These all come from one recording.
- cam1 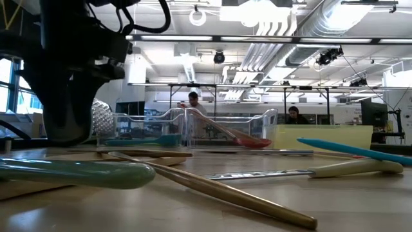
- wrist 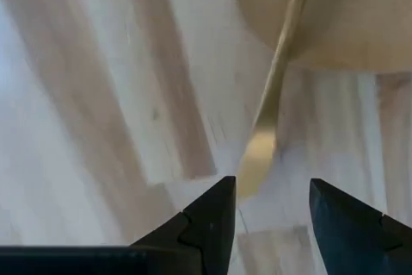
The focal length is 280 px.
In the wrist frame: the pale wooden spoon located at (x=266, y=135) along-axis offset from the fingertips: 45 millimeters.
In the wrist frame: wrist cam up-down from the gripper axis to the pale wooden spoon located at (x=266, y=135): Up: 10 millimeters.
